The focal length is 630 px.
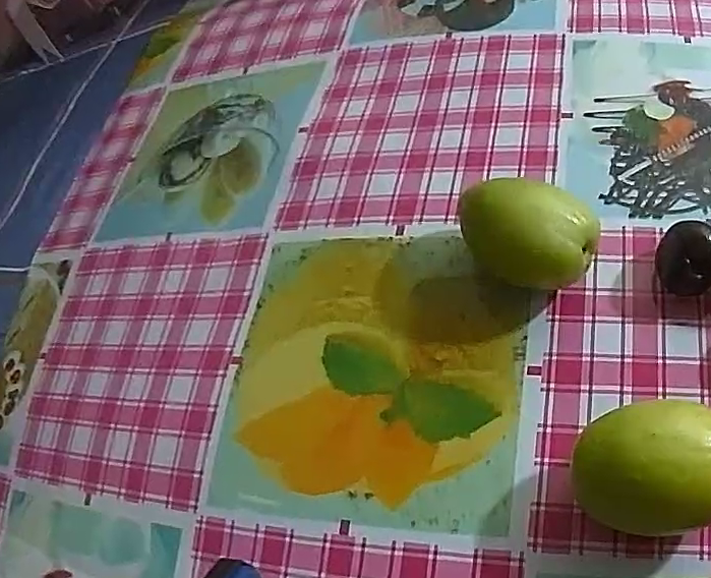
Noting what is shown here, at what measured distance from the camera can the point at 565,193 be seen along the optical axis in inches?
8.09

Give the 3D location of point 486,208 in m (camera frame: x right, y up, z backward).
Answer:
(0.044, 0.028, -0.208)

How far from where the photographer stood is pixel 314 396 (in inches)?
9.10

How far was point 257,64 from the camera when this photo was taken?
362 millimetres

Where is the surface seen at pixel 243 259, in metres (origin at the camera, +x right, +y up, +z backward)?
(-0.051, 0.014, -0.281)

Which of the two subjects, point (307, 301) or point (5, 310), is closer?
point (307, 301)

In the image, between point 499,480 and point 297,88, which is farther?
point 297,88

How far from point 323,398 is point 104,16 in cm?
45.7

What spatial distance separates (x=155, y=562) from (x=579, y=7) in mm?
333

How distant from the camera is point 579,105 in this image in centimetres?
26.5

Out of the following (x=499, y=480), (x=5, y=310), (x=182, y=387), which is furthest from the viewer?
(x=5, y=310)

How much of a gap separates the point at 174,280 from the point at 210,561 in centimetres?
13.3

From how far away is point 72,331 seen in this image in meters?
0.301

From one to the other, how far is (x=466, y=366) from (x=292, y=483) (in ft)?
0.247

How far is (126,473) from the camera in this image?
0.801ft

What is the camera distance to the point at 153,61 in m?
0.416

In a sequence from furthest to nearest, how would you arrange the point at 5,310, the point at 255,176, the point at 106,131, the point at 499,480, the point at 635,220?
the point at 106,131 → the point at 5,310 → the point at 255,176 → the point at 635,220 → the point at 499,480

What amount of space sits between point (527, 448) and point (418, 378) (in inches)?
1.87

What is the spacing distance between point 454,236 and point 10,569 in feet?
0.830

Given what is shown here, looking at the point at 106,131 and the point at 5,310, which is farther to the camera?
the point at 106,131

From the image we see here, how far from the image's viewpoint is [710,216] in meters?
0.214

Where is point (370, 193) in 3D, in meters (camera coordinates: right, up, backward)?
(0.006, 0.042, -0.274)

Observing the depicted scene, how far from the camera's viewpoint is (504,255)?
204 mm
